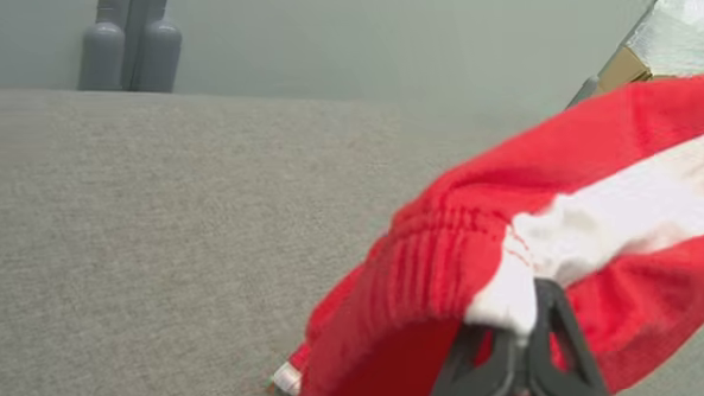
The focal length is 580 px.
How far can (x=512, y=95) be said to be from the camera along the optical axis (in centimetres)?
109.9

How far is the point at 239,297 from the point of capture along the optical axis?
0.324 metres

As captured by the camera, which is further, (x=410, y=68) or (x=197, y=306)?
(x=410, y=68)

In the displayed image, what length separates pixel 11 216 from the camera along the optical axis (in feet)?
1.037

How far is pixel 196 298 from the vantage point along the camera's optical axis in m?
0.315

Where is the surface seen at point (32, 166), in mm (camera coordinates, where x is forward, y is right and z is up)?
(343, -159, 14)

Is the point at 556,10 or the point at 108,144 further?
the point at 556,10

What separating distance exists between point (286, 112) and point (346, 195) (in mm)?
89

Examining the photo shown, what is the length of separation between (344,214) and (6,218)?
17.7 cm

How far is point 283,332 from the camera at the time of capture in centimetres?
31.8

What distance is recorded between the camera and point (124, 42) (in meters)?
0.670

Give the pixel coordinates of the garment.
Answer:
(644, 203)

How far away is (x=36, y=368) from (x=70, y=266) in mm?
55

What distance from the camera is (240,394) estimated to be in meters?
0.285

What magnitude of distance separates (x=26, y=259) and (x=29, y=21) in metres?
0.384

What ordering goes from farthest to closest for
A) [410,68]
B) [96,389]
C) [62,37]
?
[410,68] > [62,37] > [96,389]

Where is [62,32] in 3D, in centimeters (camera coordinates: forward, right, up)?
(63.5, -26.3, 15.1)

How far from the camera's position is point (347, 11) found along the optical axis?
2.580 feet
